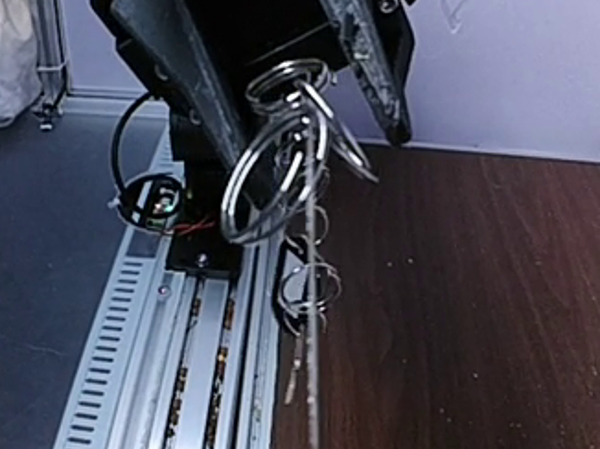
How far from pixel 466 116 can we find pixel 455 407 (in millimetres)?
450

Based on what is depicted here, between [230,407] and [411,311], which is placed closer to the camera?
[230,407]

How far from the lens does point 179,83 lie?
15.7 centimetres

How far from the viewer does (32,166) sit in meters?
0.666

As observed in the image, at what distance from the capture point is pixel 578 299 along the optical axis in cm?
56.9

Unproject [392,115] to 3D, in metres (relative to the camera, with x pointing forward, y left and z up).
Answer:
(0.142, -0.022, 0.025)

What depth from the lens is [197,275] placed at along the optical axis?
56.3cm

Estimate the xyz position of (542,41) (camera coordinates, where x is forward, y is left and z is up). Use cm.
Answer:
(73.1, -30.9, 23.0)

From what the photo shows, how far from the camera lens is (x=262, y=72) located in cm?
20.6

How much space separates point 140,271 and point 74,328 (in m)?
0.086

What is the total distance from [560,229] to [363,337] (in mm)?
277

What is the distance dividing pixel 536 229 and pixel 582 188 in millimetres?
118

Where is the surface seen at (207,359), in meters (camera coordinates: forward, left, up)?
(0.497, 0.075, -0.110)

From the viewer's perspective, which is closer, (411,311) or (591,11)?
(411,311)

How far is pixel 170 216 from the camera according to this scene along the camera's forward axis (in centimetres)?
61.4

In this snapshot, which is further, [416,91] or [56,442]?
[416,91]

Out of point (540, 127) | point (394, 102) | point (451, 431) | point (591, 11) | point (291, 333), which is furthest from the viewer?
point (540, 127)

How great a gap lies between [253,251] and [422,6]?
364mm

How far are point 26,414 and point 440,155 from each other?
537mm

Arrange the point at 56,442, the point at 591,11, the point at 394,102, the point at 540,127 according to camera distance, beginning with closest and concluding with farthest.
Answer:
the point at 394,102 → the point at 56,442 → the point at 591,11 → the point at 540,127

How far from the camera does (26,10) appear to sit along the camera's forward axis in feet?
2.270

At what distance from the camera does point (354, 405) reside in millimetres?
474

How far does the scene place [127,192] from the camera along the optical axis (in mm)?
643
